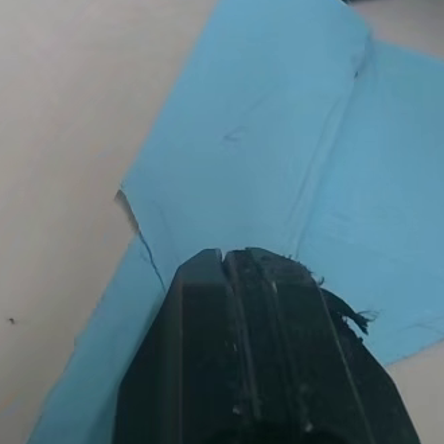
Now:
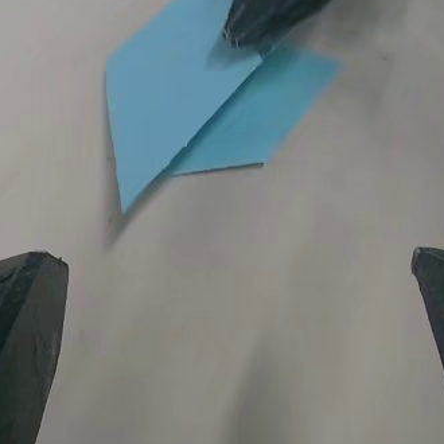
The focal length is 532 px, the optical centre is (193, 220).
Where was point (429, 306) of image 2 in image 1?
on the gripper
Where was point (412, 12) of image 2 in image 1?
out of view
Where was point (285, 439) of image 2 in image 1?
out of view
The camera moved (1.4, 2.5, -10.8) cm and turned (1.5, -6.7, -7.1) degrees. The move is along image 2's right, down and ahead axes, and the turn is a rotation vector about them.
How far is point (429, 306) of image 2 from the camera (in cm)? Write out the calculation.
Same point in image 1: it moves with the camera, so can't triangulate
Depth by eye ≈ 9.7 cm
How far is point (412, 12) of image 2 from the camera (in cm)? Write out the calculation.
Same point in image 1: out of view, so can't triangulate
Depth by eye ≈ 29.1 cm
